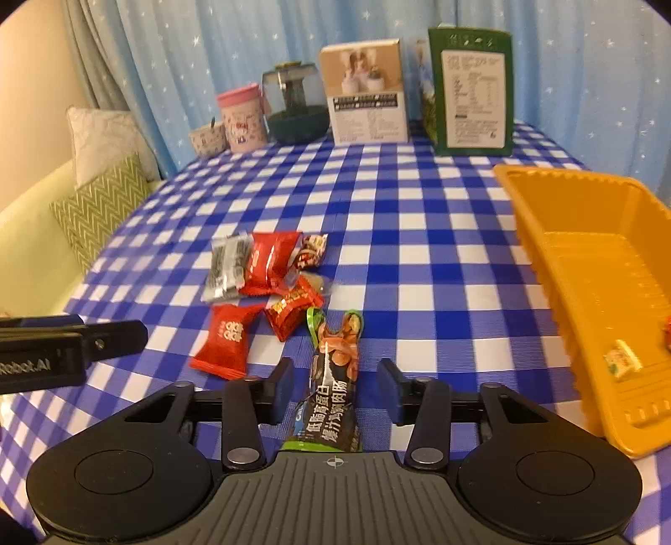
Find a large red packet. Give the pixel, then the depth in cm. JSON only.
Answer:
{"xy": [271, 262], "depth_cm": 26.9}

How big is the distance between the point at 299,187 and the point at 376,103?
21.5 cm

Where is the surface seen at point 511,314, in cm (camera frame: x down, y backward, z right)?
(1.9, -21.9, 13.9)

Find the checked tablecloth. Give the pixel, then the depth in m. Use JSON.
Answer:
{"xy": [420, 235], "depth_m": 0.305}

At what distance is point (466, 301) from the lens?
238 mm

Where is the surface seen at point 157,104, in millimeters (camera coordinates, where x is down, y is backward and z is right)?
(-754, -959, -718)

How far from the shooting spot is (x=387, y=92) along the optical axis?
0.443m

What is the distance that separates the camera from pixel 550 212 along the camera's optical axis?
0.265 m

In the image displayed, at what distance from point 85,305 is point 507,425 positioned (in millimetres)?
457

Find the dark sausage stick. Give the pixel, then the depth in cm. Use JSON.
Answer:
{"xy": [334, 377], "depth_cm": 18.2}

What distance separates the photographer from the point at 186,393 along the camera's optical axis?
7.9 centimetres

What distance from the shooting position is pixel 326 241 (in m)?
0.321

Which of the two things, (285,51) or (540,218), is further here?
(285,51)

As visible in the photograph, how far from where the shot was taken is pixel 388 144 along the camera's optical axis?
498 mm

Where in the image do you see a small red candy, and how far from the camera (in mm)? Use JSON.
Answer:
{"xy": [294, 312], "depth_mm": 238}

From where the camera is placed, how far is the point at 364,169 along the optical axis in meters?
0.428

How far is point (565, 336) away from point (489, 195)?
218mm

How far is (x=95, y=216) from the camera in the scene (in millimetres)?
902

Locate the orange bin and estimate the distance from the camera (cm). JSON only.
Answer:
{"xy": [541, 206], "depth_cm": 26.3}

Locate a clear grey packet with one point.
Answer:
(227, 266)

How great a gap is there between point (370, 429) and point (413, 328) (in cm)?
8.4

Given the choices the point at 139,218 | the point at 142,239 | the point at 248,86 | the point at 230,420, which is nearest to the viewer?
the point at 230,420

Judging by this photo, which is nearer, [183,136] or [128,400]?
[128,400]
